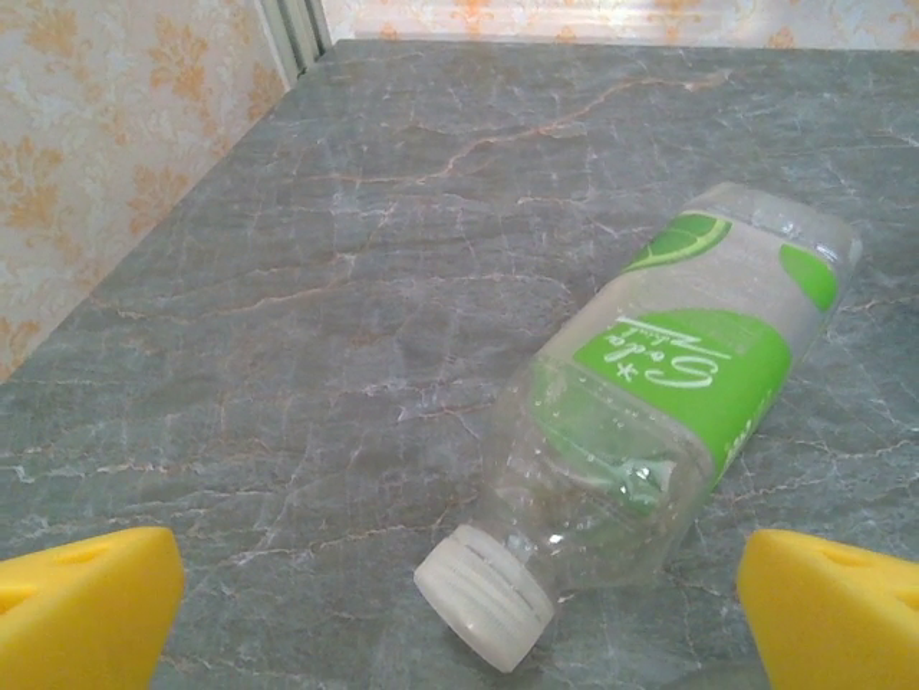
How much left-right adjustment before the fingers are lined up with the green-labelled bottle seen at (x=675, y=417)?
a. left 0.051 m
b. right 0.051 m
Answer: b
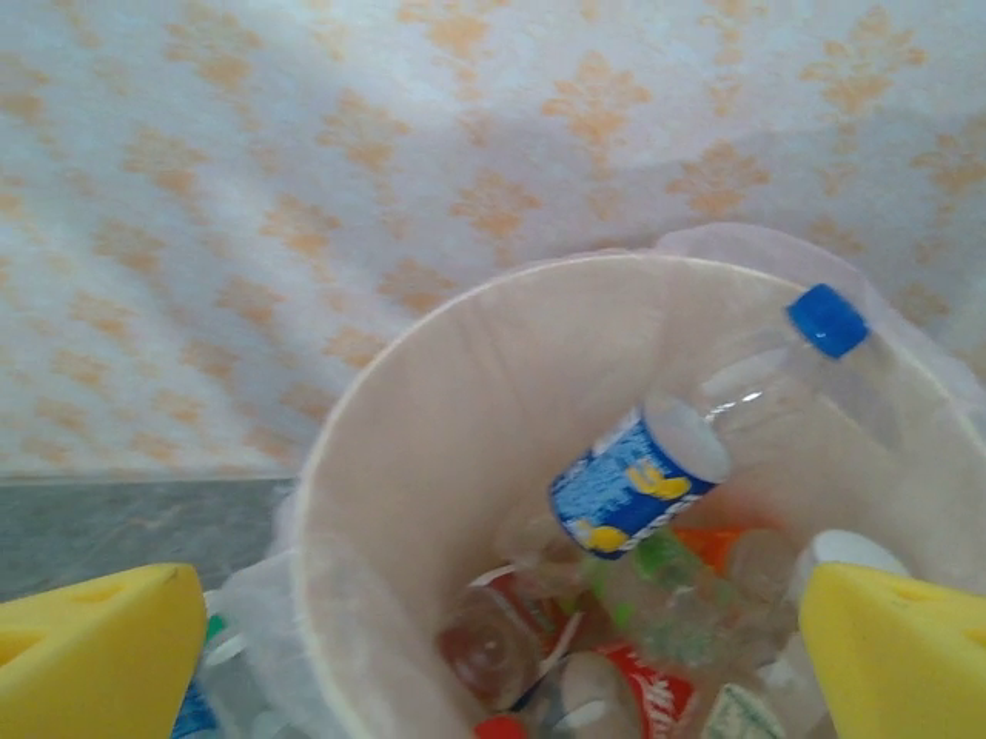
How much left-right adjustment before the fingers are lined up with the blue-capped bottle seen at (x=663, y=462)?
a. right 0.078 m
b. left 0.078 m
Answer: a
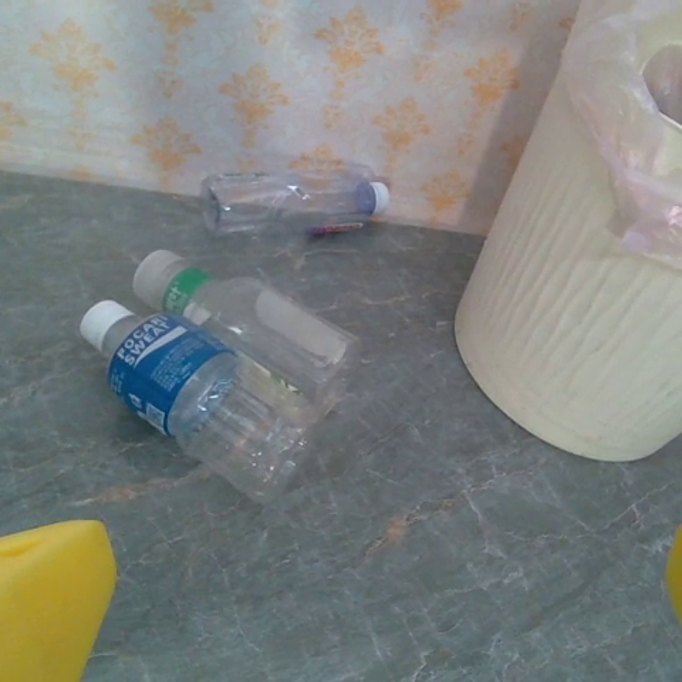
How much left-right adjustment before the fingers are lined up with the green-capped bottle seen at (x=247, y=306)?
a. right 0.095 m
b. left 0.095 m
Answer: b
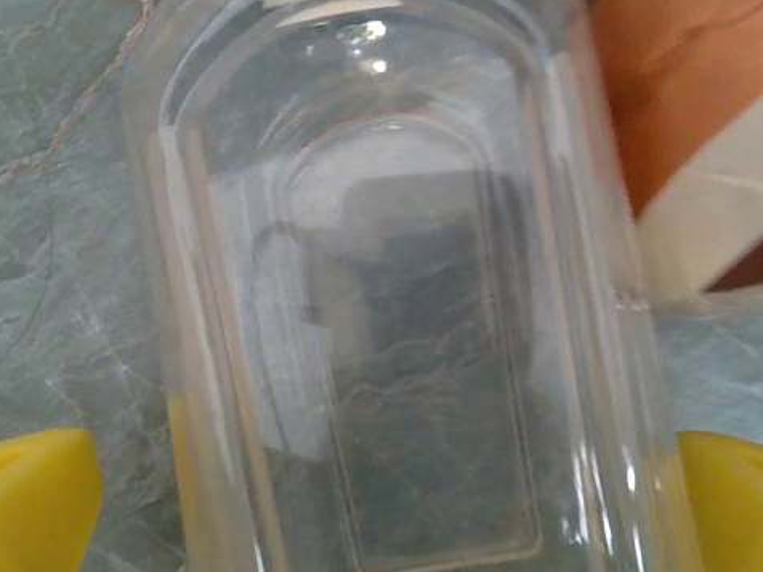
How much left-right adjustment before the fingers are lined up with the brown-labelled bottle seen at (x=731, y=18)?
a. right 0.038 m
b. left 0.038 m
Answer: a
